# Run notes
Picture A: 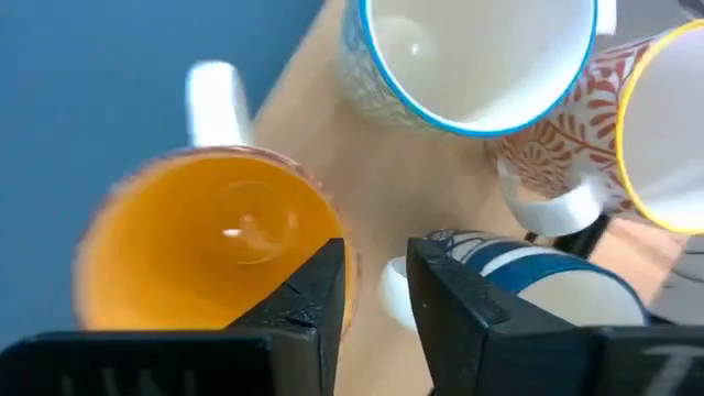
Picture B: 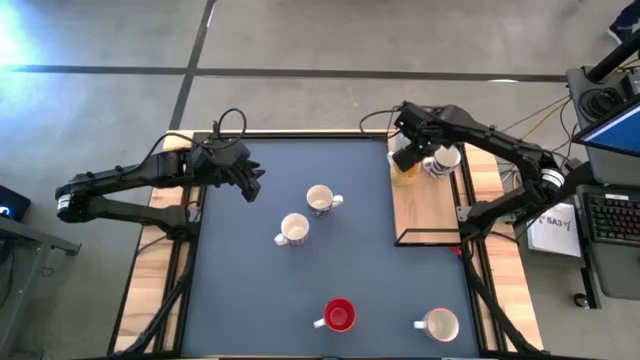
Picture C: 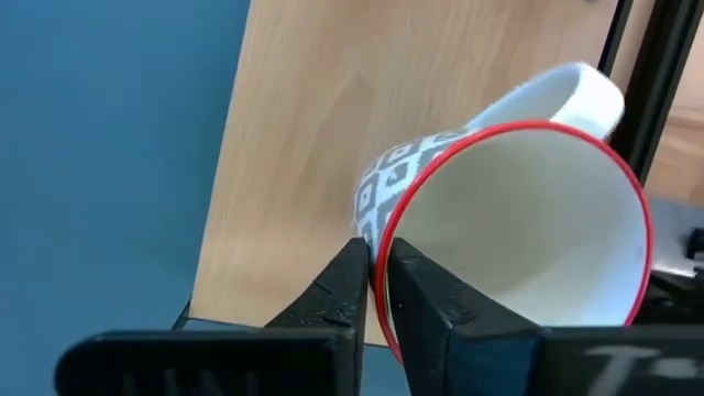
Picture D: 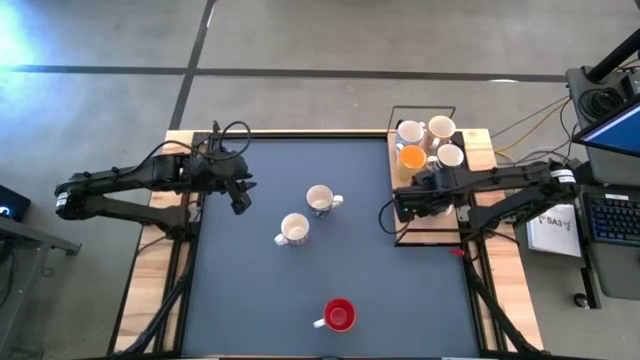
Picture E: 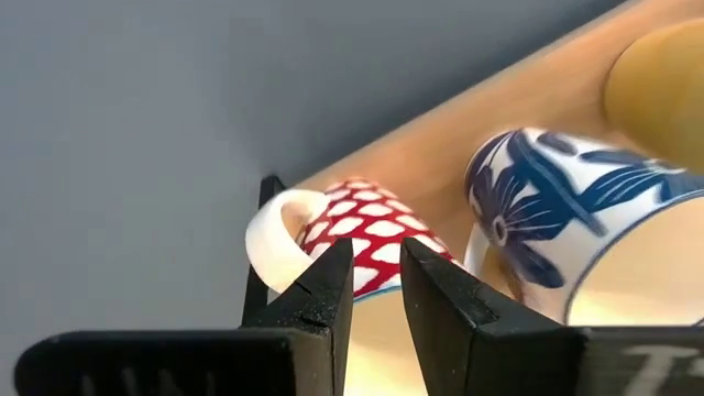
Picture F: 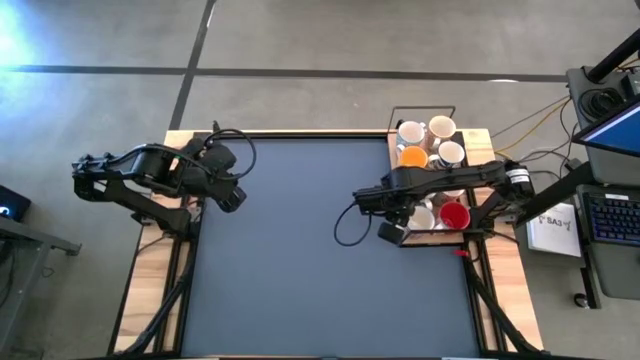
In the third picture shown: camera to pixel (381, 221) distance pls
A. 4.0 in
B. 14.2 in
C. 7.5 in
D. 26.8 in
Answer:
A.
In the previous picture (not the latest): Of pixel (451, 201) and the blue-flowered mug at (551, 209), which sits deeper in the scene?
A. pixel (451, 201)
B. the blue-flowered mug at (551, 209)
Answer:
A.
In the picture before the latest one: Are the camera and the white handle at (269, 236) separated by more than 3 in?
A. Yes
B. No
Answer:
A.
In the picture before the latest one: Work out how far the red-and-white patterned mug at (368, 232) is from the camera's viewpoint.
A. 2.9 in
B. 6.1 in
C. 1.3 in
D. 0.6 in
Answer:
B.
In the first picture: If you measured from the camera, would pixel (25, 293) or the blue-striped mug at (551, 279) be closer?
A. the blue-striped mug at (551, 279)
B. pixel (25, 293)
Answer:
A.
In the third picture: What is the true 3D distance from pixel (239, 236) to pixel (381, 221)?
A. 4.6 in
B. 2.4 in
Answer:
A.
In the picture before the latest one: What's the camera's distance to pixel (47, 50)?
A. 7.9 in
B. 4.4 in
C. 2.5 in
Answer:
A.
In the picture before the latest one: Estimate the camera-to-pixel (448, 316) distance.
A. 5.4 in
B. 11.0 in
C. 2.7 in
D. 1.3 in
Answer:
C.
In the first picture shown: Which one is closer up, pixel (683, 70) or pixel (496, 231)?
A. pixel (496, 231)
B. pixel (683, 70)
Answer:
B.
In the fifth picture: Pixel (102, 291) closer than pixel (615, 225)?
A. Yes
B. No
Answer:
B.
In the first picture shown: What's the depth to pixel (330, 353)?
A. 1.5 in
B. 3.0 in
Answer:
B.
